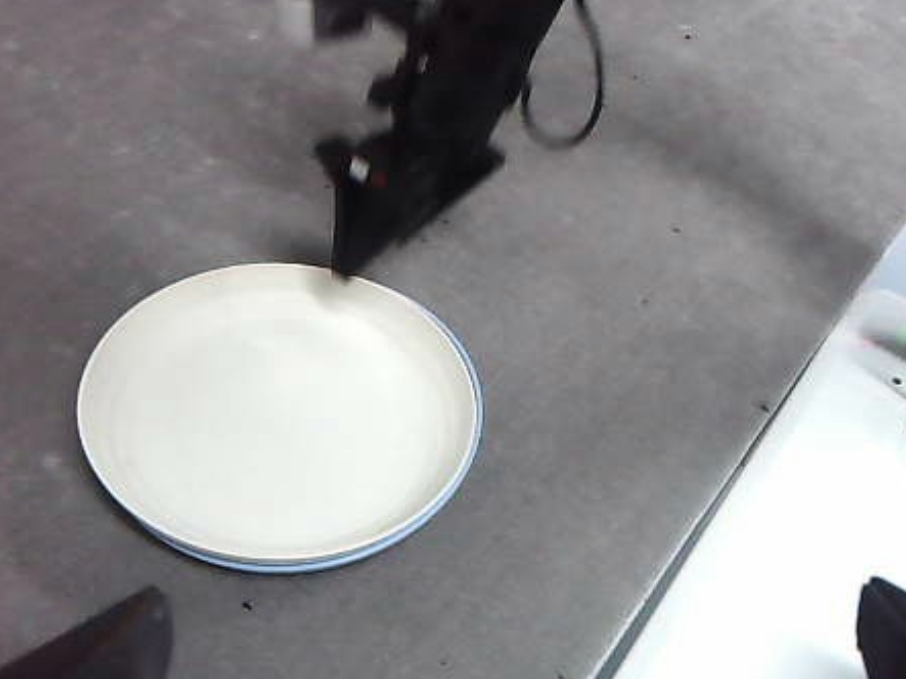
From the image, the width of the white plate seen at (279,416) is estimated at 21 centimeters.
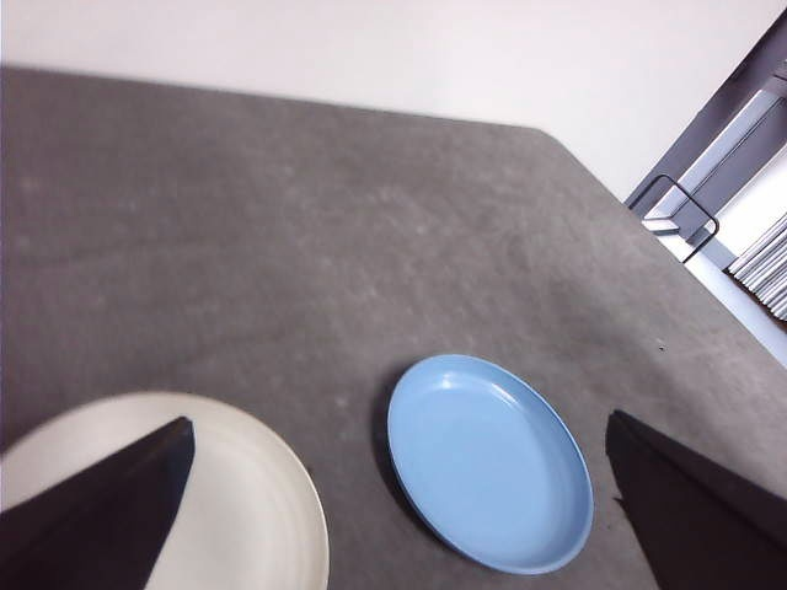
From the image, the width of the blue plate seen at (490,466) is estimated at 20 centimeters.
